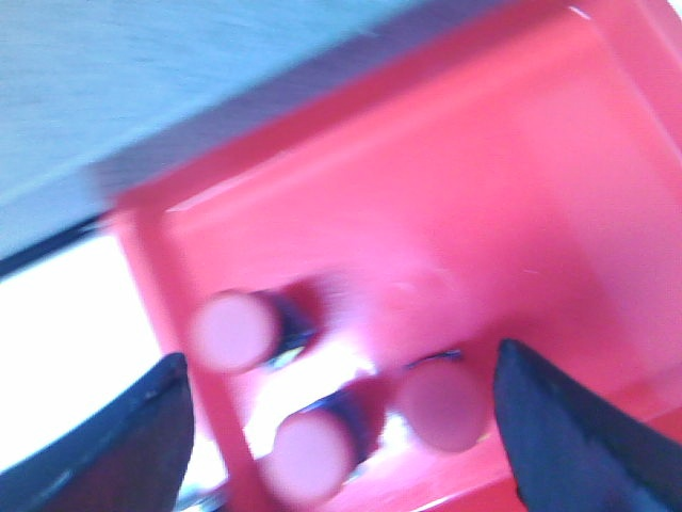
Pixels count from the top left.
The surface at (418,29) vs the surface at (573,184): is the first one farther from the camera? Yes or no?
No.

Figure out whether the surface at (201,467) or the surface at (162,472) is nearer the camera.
The surface at (162,472).

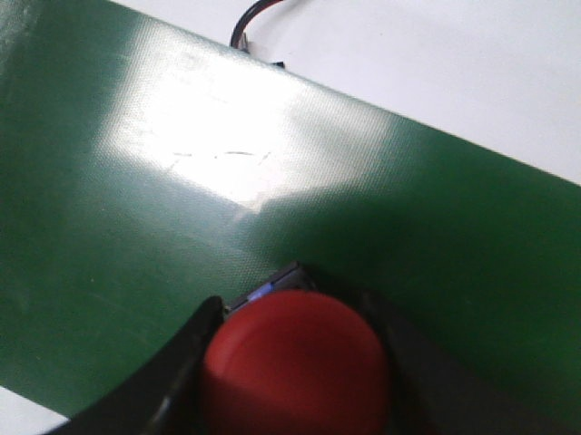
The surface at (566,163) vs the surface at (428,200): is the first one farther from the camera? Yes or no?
Yes.

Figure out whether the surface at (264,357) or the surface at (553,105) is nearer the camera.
The surface at (264,357).

